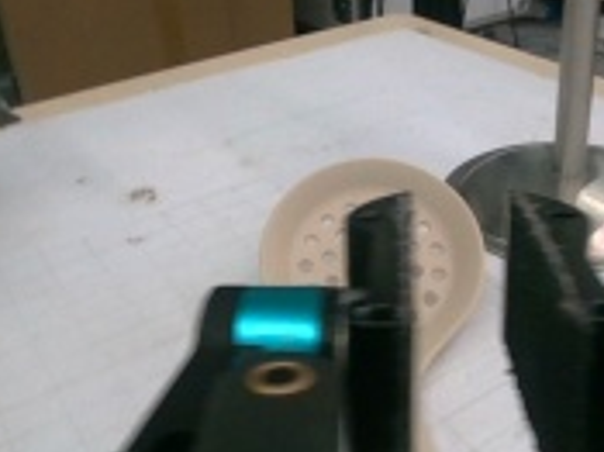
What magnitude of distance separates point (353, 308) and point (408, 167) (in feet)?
0.932

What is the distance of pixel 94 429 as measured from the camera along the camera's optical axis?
0.312 meters

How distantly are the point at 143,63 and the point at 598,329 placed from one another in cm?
207.1

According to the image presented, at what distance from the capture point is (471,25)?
2.533 metres

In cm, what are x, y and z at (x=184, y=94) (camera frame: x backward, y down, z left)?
(-63.5, -10.8, 9.5)

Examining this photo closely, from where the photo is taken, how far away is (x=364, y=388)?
0.074 metres

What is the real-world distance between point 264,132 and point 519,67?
0.232 m

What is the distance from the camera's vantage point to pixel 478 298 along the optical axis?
0.355 m

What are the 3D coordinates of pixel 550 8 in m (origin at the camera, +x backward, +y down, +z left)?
(-2.812, -0.841, -0.961)

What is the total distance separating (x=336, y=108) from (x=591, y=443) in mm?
523

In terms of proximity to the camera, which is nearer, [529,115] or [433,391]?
[433,391]

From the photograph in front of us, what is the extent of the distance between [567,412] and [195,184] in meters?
0.431

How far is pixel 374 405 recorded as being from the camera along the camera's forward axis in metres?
0.075

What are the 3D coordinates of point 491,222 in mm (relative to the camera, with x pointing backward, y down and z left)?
(-406, -2, -105)

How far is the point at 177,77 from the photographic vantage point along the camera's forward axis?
73.2cm

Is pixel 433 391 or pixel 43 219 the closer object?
pixel 433 391

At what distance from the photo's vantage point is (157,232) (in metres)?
0.443

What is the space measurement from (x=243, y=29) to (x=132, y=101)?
154.0 centimetres

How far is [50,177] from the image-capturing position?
52.2 centimetres

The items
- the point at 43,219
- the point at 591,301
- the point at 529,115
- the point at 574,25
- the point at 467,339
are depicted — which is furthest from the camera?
the point at 529,115

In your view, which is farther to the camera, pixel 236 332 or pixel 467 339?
pixel 467 339

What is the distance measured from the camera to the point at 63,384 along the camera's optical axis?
338mm

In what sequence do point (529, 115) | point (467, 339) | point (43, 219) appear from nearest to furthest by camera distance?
point (467, 339)
point (43, 219)
point (529, 115)
